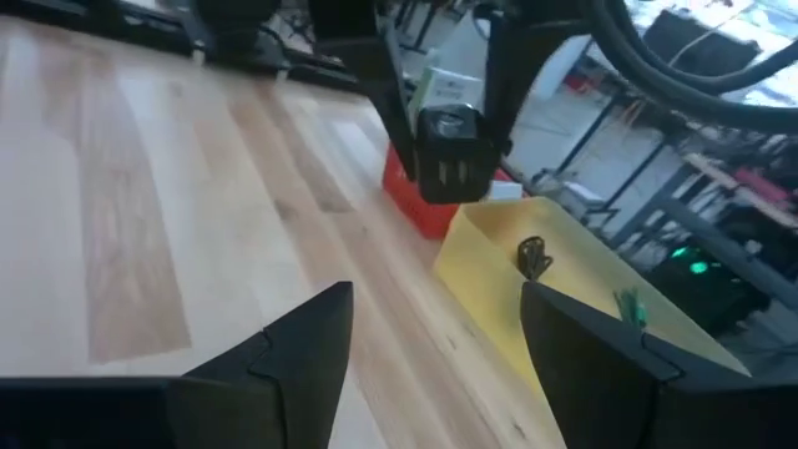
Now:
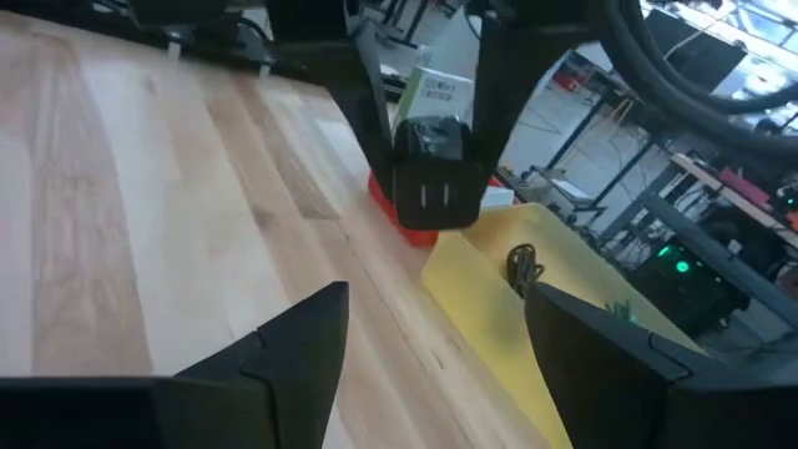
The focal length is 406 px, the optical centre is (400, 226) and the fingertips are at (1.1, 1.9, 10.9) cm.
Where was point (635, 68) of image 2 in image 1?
[622, 56]
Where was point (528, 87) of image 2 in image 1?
[526, 76]
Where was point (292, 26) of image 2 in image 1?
[329, 24]
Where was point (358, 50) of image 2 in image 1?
[386, 46]
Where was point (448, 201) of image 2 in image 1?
[464, 176]
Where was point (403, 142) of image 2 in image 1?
[422, 128]
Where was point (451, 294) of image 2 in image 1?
[464, 282]
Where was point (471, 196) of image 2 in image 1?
[485, 171]
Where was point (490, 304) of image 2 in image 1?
[502, 292]
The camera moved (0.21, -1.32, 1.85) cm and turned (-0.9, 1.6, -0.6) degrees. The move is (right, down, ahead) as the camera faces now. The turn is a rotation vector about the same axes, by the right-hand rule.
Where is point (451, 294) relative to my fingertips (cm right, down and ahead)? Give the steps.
Match in image 1: (464, 282)
Lens distortion: small
Corrected for the turn = (464, 282) rotated by (0.9, -1.6, 0.6) degrees = (452, 276)
Disparity in y = 276 − 294 = -18 px
Pixels from centre = 276 − 226 = 50 px
Depth = (focal length × move down − pixels from centre × move ahead) ÷ disparity = (406 × (-1.32) − 50 × 1.85) ÷ (-18) = (-535.92 − 92.5) ÷ (-18) = -628.42 ÷ (-18) = 34.9 cm
Right of the camera = (x − centre x) × depth ÷ focal length = (451 − 400) × 34.9 ÷ 406 = 4.4 cm
Down from the camera = (y − centre y) × depth ÷ focal length = (294 − 226) × 34.9 ÷ 406 = 5.8 cm
Offset = (right, down, depth) − fingertips = (4.4, 5.8, 34.9) − (1.1, 1.9, 10.9) = (3.3, 3.9, 24.0) cm
Is that point where the fingertips would close? no
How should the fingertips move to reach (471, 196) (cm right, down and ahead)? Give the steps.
Match in image 1: (485, 171)
Lens distortion: small
Corrected for the turn = (485, 171) rotated by (0.9, -1.6, 0.6) degrees = (474, 166)
Disparity in y = 166 − 196 = -30 px
Pixels from centre = 166 − 226 = -60 px
Depth = (focal length × move down − pixels from centre × move ahead) ÷ disparity = (406 × (-1.32) − (-60) × 1.85) ÷ (-30) = (-535.92 − (-111)) ÷ (-30) = -424.92 ÷ (-30) = 14.2 cm
Right of the camera = (x − centre x) × depth ÷ focal length = (471 − 400) × 14.2 ÷ 406 = 2.5 cm
Down from the camera = (y − centre y) × depth ÷ focal length = (196 − 226) × 14.2 ÷ 406 = -1.0 cm
Offset = (right, down, depth) − fingertips = (2.5, -1.0, 14.2) − (1.1, 1.9, 10.9) = (1.4, -2.9, 3.3) cm
Is that point where the fingertips would close? no
